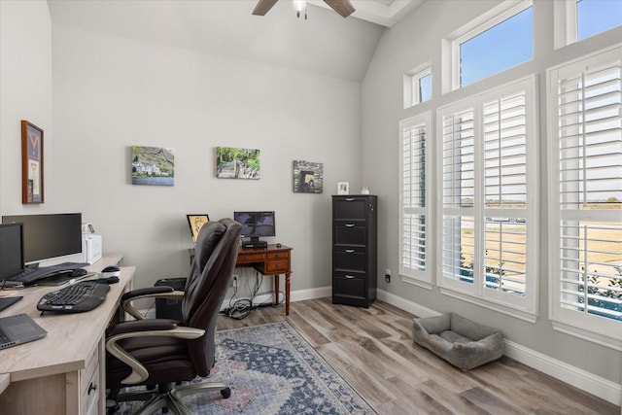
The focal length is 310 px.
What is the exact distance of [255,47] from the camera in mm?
3773

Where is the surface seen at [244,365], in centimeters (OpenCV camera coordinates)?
(-54, 128, 249)

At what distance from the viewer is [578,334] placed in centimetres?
215

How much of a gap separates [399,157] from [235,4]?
252cm

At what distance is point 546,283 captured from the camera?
2.34 meters

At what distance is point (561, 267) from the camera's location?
7.38 feet

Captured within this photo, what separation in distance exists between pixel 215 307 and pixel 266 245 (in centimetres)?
204

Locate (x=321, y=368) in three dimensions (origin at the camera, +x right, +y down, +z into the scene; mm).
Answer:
(80, 1267, 2430)

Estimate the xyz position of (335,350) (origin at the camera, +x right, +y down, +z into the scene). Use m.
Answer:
(0.22, 1.27, 2.74)

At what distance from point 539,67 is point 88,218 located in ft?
14.2

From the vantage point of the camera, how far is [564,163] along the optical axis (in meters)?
2.25

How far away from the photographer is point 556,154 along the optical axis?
228 centimetres

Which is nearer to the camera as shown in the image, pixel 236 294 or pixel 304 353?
pixel 304 353

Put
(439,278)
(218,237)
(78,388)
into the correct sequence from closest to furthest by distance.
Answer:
(78,388) → (218,237) → (439,278)

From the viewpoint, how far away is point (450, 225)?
3.14 m

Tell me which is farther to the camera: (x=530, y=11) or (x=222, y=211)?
(x=222, y=211)

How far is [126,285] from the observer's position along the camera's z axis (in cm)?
222

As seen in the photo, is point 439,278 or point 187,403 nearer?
point 187,403

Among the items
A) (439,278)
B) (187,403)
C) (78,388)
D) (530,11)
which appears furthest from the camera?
(439,278)

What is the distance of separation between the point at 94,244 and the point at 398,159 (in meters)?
3.33

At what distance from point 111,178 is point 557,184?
4.06 metres

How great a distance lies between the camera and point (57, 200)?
309 cm

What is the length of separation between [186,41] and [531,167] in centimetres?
368
